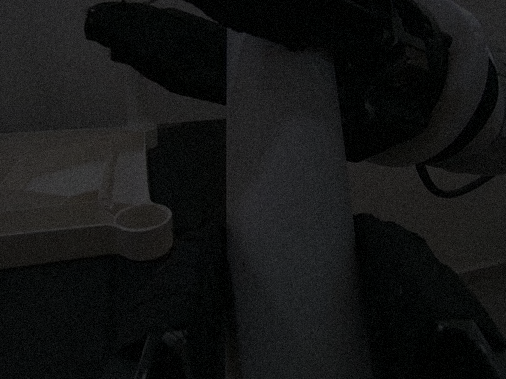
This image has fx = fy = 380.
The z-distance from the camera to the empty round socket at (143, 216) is 16.0 in.
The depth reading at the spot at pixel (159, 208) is 16.0 in.
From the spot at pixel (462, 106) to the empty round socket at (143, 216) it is 13.4 in.
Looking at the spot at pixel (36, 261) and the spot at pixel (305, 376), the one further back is the spot at pixel (36, 261).
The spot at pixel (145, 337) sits 2.3 in from the camera.
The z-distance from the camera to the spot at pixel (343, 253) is 3.4 in.
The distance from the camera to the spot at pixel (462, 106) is 5.3 in.
